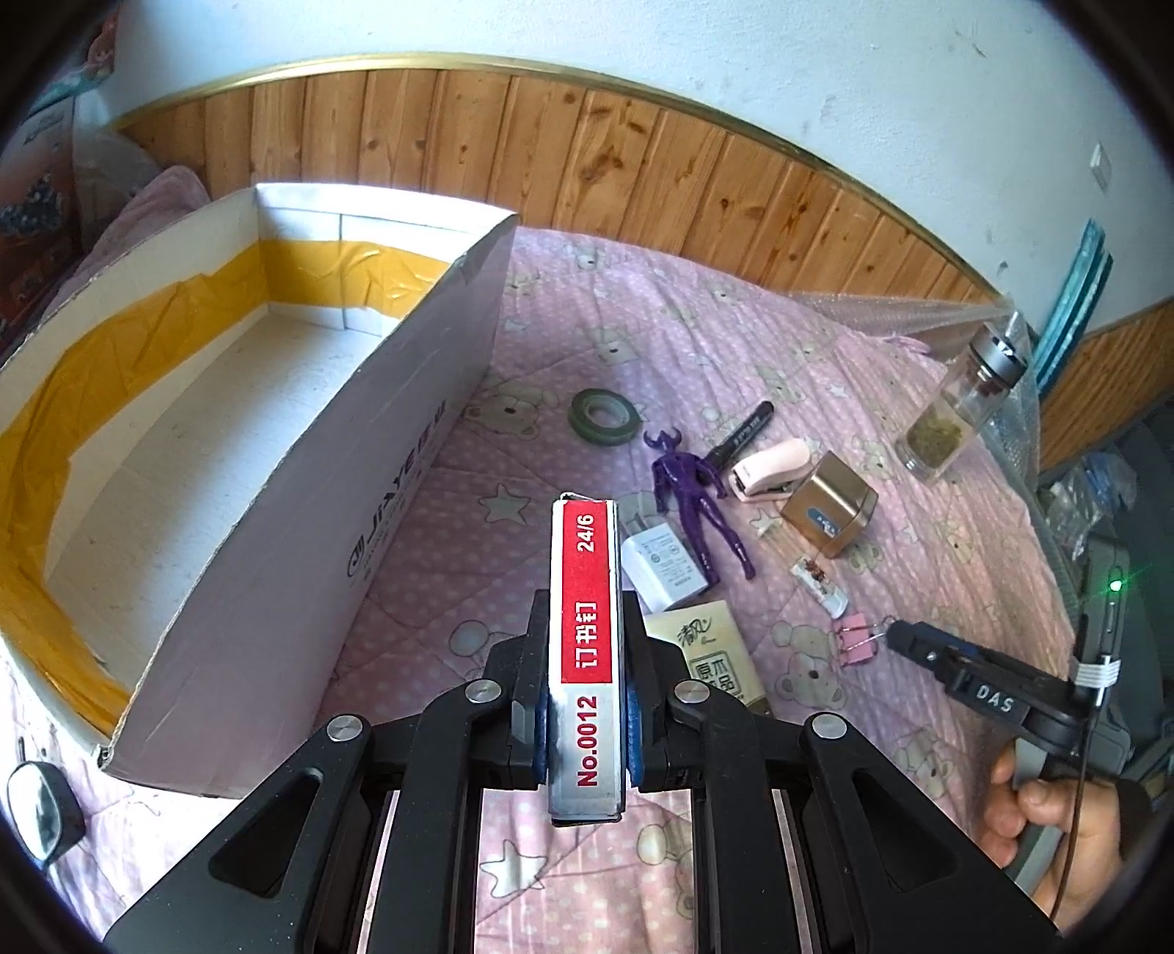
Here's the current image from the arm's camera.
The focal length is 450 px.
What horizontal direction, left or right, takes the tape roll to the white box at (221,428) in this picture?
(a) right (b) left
(b)
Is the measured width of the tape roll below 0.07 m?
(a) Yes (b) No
(a)
